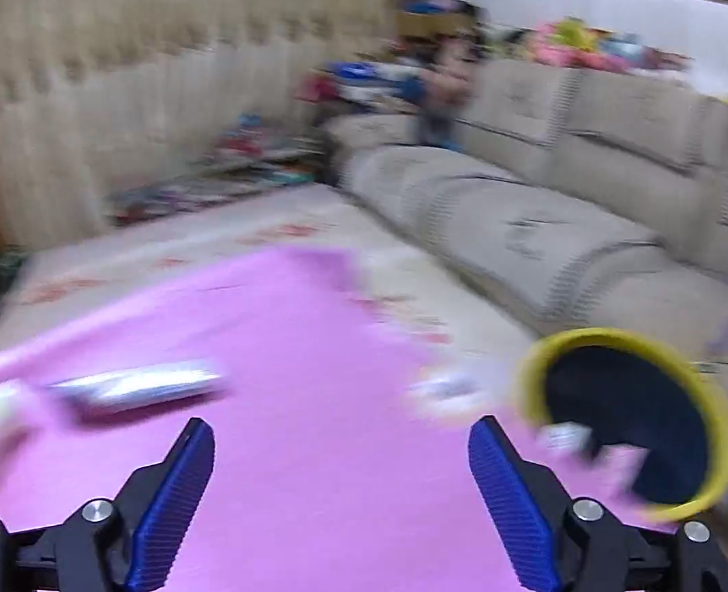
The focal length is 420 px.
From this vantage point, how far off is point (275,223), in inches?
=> Somewhere near 74.8 inches.
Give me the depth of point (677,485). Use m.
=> About 0.311 metres from the camera.
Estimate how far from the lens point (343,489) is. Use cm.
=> 20.8 centimetres.
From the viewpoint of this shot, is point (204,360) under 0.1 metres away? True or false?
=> false
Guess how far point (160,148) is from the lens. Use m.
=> Point (160,148) sits about 2.301 metres away.
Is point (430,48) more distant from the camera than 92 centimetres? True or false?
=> true
